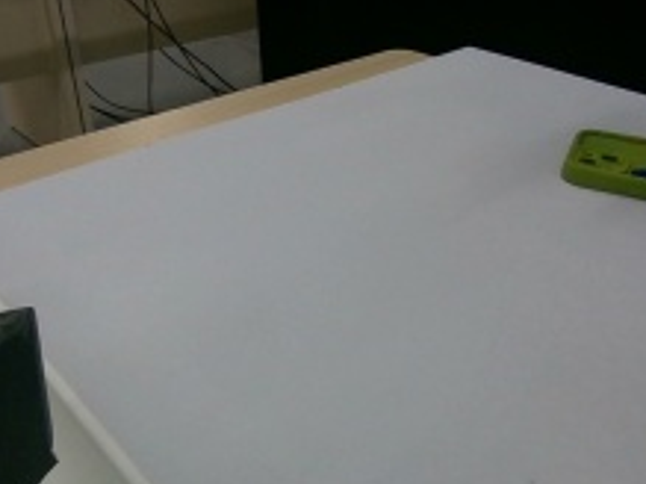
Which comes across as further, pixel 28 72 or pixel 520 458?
pixel 28 72

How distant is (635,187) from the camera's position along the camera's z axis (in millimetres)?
427

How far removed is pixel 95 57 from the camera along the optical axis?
1.721m

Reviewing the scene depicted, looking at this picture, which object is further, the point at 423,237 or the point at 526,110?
the point at 526,110

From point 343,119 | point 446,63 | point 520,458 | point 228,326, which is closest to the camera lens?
point 520,458

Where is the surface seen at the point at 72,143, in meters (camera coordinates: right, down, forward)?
(-0.205, -0.080, 0.521)

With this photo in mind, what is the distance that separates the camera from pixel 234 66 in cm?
234.7

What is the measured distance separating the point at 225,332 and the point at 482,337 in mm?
123

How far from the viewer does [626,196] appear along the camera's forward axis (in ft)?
1.424

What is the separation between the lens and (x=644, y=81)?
1134 mm

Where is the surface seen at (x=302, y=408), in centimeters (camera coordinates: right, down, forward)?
(-0.9, 7.0, 26.3)

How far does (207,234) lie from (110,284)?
69 millimetres

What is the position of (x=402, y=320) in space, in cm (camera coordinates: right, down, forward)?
(3.9, 3.9, 31.6)

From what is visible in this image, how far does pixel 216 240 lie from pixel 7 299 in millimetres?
116

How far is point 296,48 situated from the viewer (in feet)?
5.215

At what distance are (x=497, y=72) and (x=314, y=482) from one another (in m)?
0.519

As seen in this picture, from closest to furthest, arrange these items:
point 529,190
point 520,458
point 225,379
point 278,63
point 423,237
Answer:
1. point 520,458
2. point 225,379
3. point 423,237
4. point 529,190
5. point 278,63

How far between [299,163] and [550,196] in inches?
6.77

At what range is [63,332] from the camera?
0.297 metres

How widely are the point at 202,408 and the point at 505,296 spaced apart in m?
0.168

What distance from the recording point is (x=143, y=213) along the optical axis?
39.5 centimetres

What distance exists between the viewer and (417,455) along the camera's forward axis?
0.801 ft

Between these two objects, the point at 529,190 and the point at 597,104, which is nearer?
the point at 529,190
